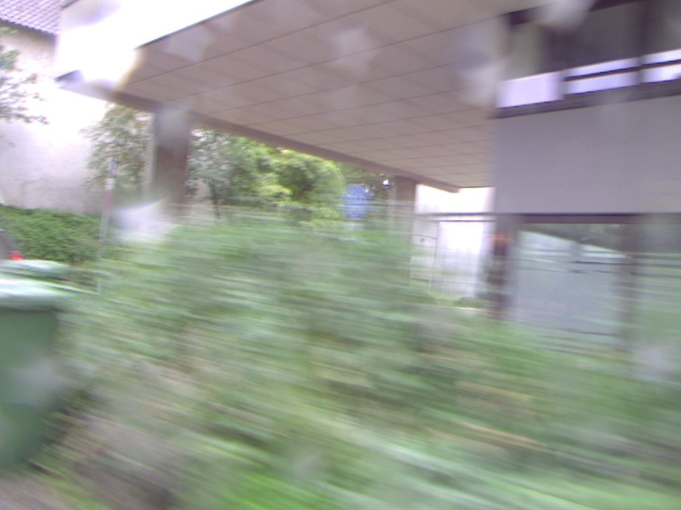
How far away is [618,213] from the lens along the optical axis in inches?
346

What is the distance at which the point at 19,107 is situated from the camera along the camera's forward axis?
23471 millimetres

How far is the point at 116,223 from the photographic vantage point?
89.8 feet

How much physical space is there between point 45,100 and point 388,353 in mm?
24251

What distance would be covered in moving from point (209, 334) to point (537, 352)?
1.78 metres

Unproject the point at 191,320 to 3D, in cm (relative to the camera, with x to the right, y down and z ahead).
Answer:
(-81, 36, 408)

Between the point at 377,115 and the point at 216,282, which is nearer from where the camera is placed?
the point at 216,282

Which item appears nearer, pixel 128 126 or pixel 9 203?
pixel 9 203

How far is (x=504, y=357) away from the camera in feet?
9.50

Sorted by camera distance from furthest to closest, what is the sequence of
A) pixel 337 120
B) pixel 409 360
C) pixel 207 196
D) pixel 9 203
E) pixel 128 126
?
pixel 207 196 → pixel 128 126 → pixel 9 203 → pixel 337 120 → pixel 409 360

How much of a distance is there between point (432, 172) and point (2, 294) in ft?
72.7

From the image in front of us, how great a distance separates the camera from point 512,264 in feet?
33.2

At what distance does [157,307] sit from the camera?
4063 millimetres

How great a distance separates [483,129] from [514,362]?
50.6 feet

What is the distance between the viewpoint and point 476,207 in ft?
177

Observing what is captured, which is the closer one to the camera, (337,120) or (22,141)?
(337,120)

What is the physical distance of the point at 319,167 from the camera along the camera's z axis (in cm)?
3121

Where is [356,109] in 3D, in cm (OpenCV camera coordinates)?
(46, -353, 1778)

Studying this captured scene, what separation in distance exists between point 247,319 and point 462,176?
22.6 meters

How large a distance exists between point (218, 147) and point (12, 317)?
1012 inches

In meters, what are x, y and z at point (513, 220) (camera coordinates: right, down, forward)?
(2.61, -0.51, 10.19)

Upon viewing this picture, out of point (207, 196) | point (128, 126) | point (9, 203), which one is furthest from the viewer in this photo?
point (207, 196)

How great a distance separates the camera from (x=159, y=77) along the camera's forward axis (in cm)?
1747
